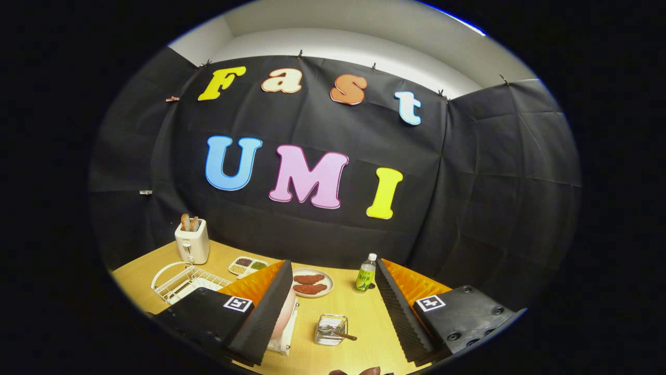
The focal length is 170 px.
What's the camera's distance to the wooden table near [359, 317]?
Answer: approx. 0.418 metres
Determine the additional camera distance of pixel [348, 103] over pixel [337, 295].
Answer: approx. 0.275 metres
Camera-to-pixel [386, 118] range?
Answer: approx. 0.856 metres
